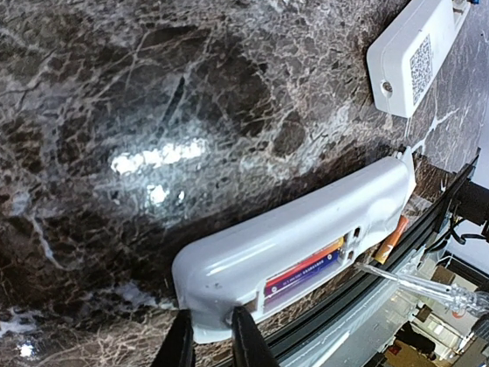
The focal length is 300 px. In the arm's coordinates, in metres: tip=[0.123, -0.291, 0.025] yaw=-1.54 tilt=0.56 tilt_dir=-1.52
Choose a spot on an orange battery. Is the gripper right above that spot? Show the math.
Orange battery: at (382, 260)
Where the gripper would land: (213, 319)
Error right in the picture ~ 0.159 m
Error up in the picture ~ -0.066 m (measured in the arm's xy plane; from this camera angle, the point appears above the landing spot)
Picture right, in the arm's axes = (cos(yaw), sin(yaw)) = (cos(-1.54), sin(-1.54)) = (0.031, -1.000)
Picture up, in the arm's axes = (-sin(yaw), cos(yaw)) = (1.000, 0.031)
Move = error right * picture right + error up * picture up = 0.159 * (0.031, -1.000) + (-0.066) * (1.000, 0.031) = (-0.061, -0.161) m
New position = tip + move = (0.123, -0.291) + (-0.061, -0.161) = (0.062, -0.452) m
Length of the move = sqrt((-0.061)**2 + (-0.161)**2) = 0.172 m
Lined up (within 0.02 m)? 0.172 >= 0.02, so no
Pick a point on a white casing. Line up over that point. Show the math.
White casing: at (223, 271)
Where the gripper would land: (213, 319)
Error right in the picture ~ 0.006 m
Error up in the picture ~ 0.020 m
Picture right, in the arm's axes = (cos(yaw), sin(yaw)) = (cos(-1.54), sin(-1.54)) = (0.031, -1.000)
Picture up, in the arm's axes = (-sin(yaw), cos(yaw)) = (1.000, 0.031)
Move = error right * picture right + error up * picture up = 0.006 * (0.031, -1.000) + 0.020 * (1.000, 0.031) = (0.020, -0.005) m
New position = tip + move = (0.123, -0.291) + (0.020, -0.005) = (0.143, -0.296) m
Length of the move = sqrt(0.020**2 + (-0.005)**2) = 0.021 m
Lined up before moving (within 0.02 m)? 0.021 >= 0.02, so no
